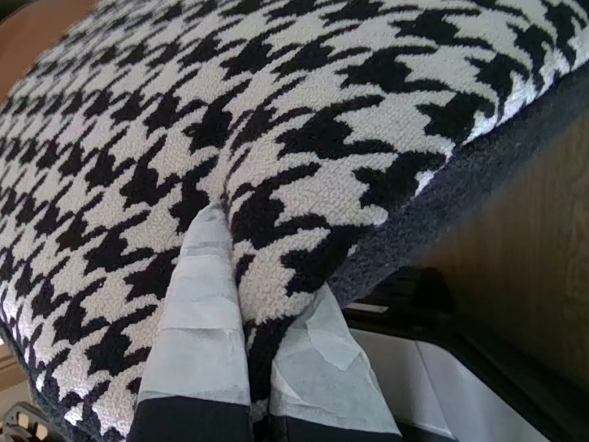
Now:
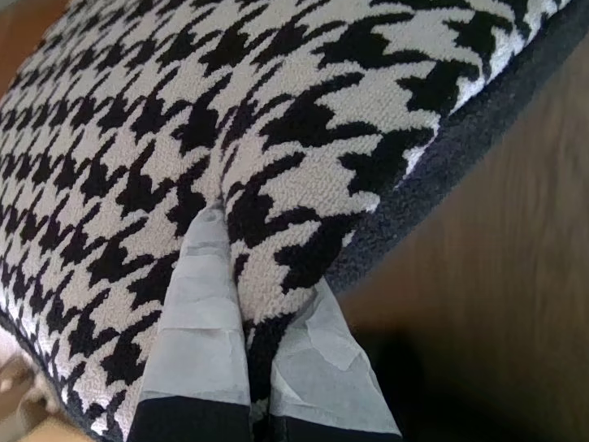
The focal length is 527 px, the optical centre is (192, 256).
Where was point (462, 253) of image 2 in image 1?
[504, 198]
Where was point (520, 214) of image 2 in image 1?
[562, 158]
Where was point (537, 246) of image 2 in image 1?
[575, 188]
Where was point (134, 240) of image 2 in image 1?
moved
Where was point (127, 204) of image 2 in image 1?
moved
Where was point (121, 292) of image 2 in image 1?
moved
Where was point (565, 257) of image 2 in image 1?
out of view
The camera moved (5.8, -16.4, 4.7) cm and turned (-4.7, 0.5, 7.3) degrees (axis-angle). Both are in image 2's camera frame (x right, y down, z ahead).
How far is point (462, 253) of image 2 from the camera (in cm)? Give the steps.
In image 1: (504, 198)
Lens distortion: small
Corrected for the turn = (504, 198) rotated by (4.7, -0.5, -7.3) degrees = (490, 115)
Disparity in y = 115 - 253 = -138 px
Pixels from centre = 115 - 256 = -141 px
Depth = (focal length × move down - pixels from centre × move ahead) / disparity = (527 × (-16.4) - (-141) × 4.7) / (-138) = (-8642.8 - (-662.7)) / (-138) = -7980.1 / (-138) = 57.8 cm
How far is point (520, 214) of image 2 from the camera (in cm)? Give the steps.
In image 1: (562, 158)
Lens distortion: small
Corrected for the turn = (562, 158) rotated by (4.7, -0.5, -7.3) degrees = (545, 66)
Disparity in y = 66 - 214 = -148 px
Pixels from centre = 66 - 256 = -190 px
Depth = (focal length × move down - pixels from centre × move ahead) / disparity = (527 × (-16.4) - (-190) × 4.7) / (-148) = (-8642.8 - (-893)) / (-148) = -7749.8 / (-148) = 52.4 cm
